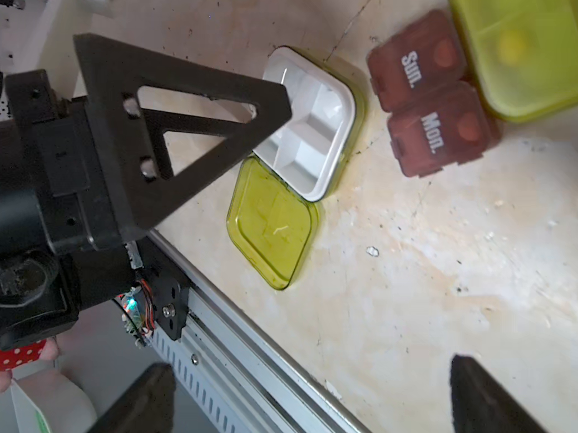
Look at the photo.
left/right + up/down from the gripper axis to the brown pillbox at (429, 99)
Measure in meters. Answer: 0.049 meters right, then 0.047 meters up
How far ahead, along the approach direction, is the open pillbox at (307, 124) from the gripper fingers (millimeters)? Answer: 149 millimeters
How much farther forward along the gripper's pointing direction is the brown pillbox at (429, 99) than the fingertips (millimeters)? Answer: 89 millimeters
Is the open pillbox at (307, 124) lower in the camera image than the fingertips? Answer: no
